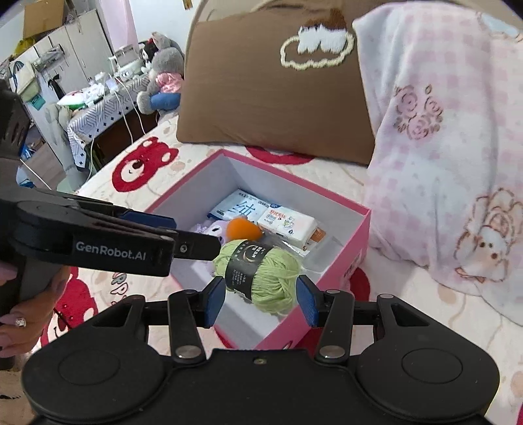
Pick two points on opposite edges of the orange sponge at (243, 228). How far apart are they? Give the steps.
True size ≈ 5.1 cm
Edge pixels: (225, 230), (259, 227)
Size in pixels = sqrt((259 - 225)^2 + (230 - 227)^2) = 34 px
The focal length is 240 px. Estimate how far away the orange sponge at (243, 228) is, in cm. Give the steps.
Depth = focal length * true size / size in pixels = 240 * 5.1 / 34 = 36.0 cm
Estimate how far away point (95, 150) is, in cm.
102.3
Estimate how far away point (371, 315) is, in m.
0.084
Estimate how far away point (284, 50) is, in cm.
36.8
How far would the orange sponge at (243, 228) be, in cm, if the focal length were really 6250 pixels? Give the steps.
Depth = focal length * true size / size in pixels = 6250 * 5.1 / 34 = 937.5 cm
